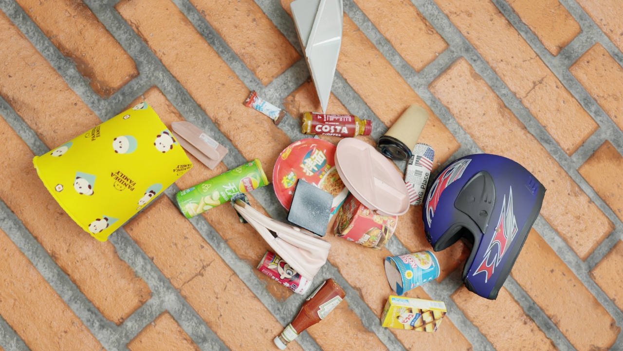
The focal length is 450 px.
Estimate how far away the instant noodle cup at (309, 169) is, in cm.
109.5
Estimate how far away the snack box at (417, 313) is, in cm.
109.3
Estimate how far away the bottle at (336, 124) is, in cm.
113.0
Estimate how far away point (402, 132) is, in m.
1.09
